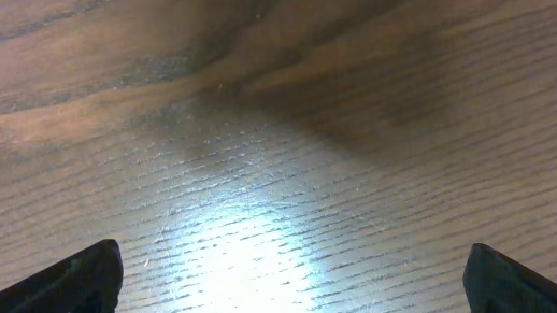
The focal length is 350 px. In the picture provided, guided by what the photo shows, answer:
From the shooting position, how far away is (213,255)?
5.98 inches

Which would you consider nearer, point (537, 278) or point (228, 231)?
point (537, 278)

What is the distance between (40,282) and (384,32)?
0.13 meters

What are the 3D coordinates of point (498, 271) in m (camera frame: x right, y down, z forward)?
(0.051, 0.027, 0.080)

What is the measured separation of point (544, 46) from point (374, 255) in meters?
0.11

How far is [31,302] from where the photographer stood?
0.218 ft

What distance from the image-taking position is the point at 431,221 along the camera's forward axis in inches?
5.60

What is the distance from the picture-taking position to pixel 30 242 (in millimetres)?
157

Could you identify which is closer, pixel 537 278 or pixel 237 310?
pixel 537 278

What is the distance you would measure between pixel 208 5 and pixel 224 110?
0.133ft

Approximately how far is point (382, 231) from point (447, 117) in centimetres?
5.3

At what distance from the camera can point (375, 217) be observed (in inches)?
5.66

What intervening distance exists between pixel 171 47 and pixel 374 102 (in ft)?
0.27

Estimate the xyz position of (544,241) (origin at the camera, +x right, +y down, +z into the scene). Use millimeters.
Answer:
(110, 35, 140)

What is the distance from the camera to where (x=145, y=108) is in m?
0.14

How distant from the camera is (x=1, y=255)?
0.522ft

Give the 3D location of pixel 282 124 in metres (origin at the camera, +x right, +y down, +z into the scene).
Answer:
(0.002, -0.013, 0.140)

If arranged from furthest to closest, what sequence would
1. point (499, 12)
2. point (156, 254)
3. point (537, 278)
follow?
1. point (156, 254)
2. point (499, 12)
3. point (537, 278)

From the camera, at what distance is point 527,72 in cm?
12.9

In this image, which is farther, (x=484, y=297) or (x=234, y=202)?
(x=234, y=202)

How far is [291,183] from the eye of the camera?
144mm

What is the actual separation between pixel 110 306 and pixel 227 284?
0.217 feet

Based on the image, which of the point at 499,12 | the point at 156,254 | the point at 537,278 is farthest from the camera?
the point at 156,254
